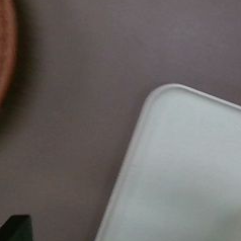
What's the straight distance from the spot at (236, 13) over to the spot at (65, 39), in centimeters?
Somewhere around 19.3 cm.
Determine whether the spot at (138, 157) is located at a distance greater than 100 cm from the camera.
No.
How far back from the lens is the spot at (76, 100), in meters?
Approximately 0.453 m.
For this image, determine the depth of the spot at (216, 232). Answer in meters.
Around 0.429 m.
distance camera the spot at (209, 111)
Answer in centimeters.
Approximately 42.2 cm.
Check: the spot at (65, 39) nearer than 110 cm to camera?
Yes.
